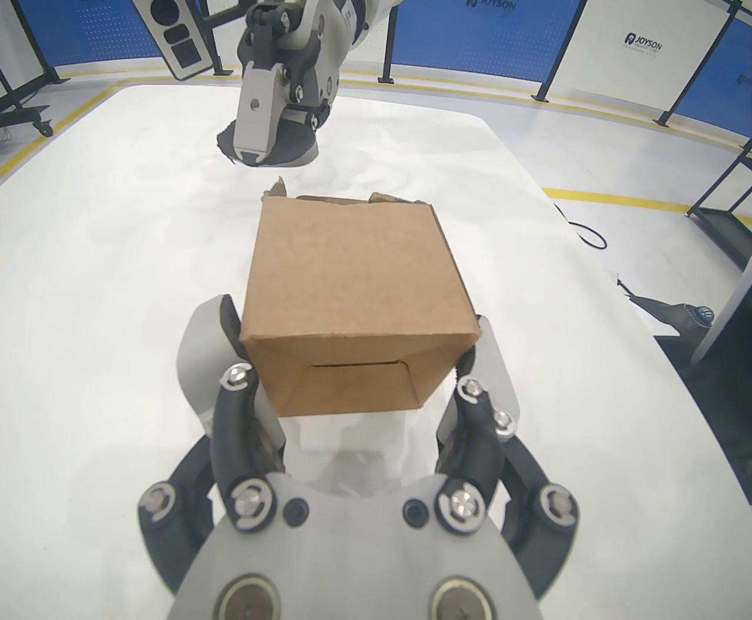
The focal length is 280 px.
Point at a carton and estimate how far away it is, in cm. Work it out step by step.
Position in the image: (348, 276)
Edge pixels: (245, 299), (475, 317)
Apparent span = sqrt((475 - 245)**2 + (317 - 299)**2) = 231 px
Real span ~ 7.8 cm
Depth = focal length * real span / apparent span = 280 * 7.8 / 231 = 9.5 cm
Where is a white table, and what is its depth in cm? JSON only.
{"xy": [106, 234], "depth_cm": 21.6}
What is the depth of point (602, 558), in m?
0.122
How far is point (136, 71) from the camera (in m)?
2.208
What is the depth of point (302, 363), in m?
0.100
